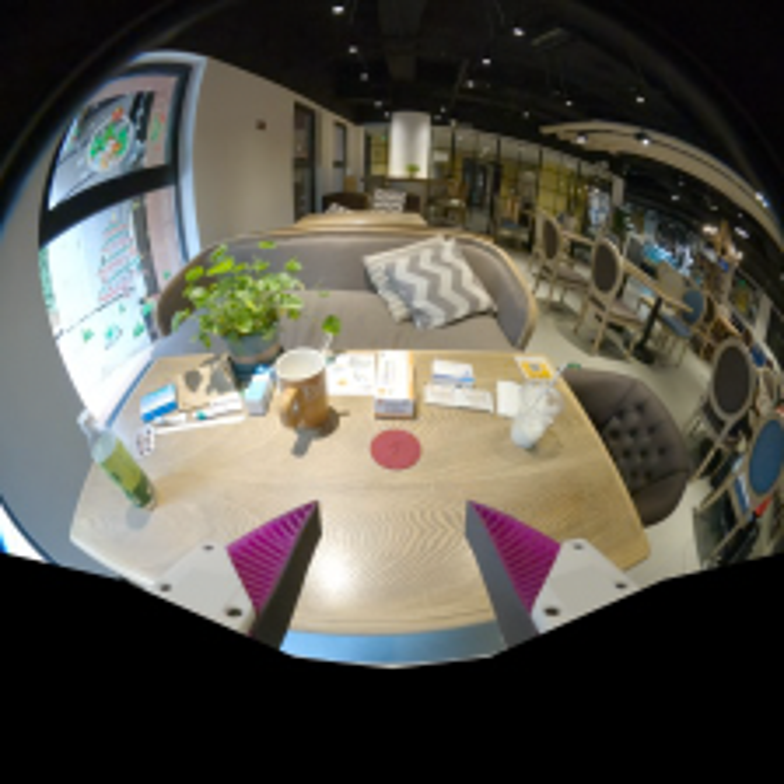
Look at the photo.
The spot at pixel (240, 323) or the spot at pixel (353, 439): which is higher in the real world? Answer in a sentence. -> Of the spot at pixel (240, 323) and the spot at pixel (353, 439), the spot at pixel (240, 323) is higher.
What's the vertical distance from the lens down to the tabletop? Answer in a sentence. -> The camera is 432 millimetres above the tabletop.
